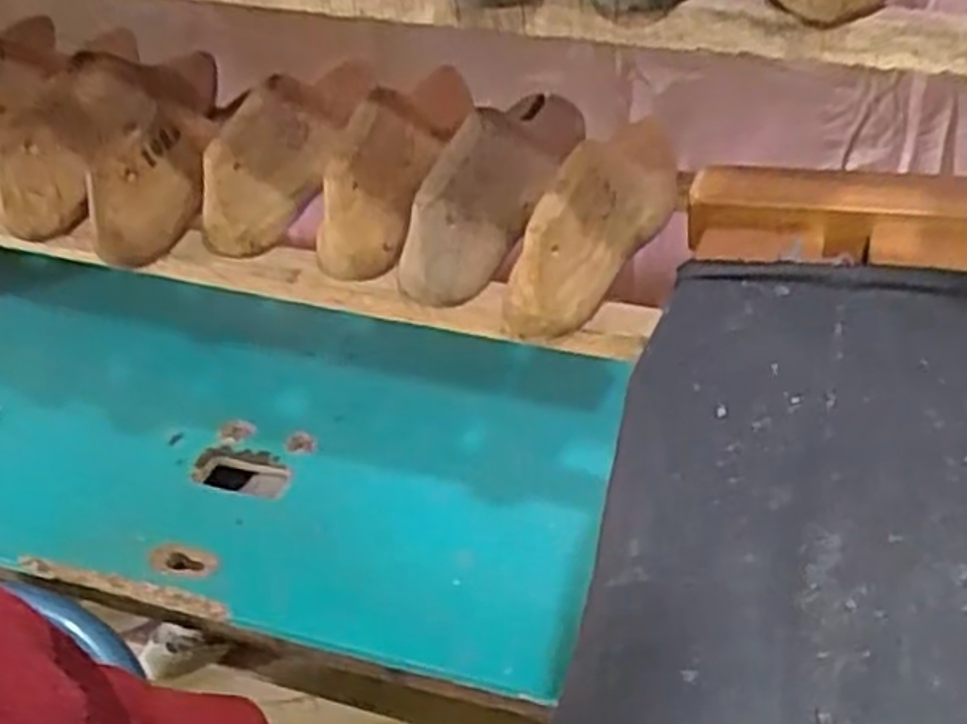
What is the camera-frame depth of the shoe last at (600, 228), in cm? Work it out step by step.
Opposite edges: (665, 128), (505, 330)
True size across the line of sight ≈ 17.2 cm
Size in the image = sqrt((665 - 505)^2 + (330 - 128)^2) = 258 px
Focal length ≈ 1040 px
Depth = focal length * true size / size in the image = 1040 * 17.2 / 258 = 69.3 cm
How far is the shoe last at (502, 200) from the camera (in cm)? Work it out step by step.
Opposite edges: (549, 94), (416, 302)
True size across the line of sight ≈ 17.1 cm
Size in the image = sqrt((549 - 416)^2 + (302 - 94)^2) = 247 px
Depth = focal length * true size / size in the image = 1040 * 17.1 / 247 = 72.0 cm
